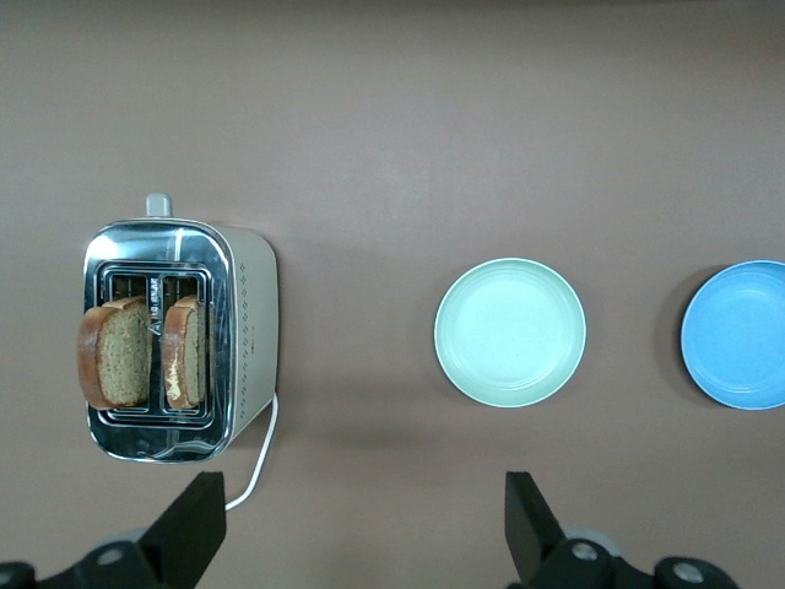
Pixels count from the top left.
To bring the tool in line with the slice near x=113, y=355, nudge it left.
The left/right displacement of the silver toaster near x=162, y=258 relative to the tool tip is 220 millimeters left.
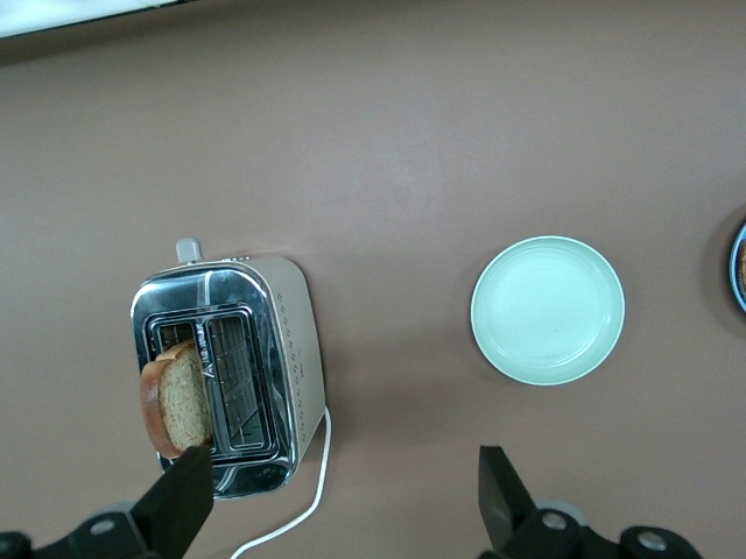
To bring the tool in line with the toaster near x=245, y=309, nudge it left.
